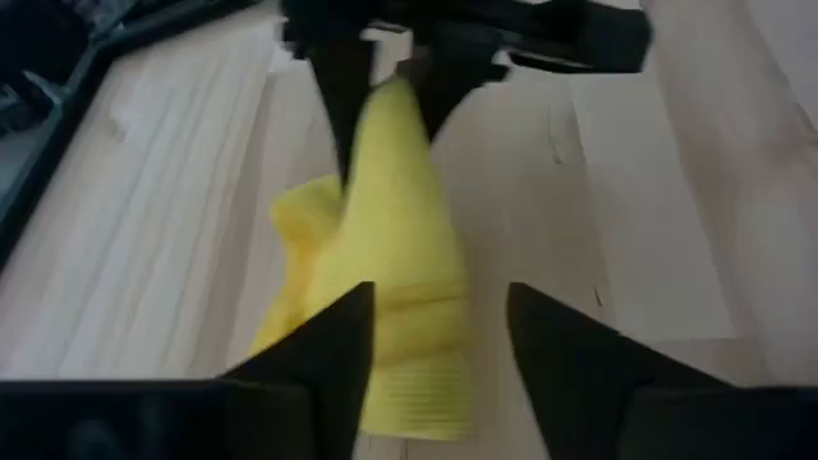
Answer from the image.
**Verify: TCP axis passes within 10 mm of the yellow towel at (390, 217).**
no

